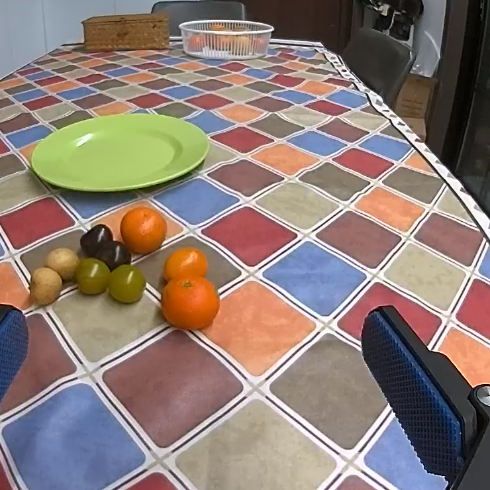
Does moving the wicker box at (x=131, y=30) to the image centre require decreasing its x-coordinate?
No.
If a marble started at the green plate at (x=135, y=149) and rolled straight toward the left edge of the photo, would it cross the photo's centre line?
No.
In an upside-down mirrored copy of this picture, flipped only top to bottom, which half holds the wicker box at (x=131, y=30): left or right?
Left.
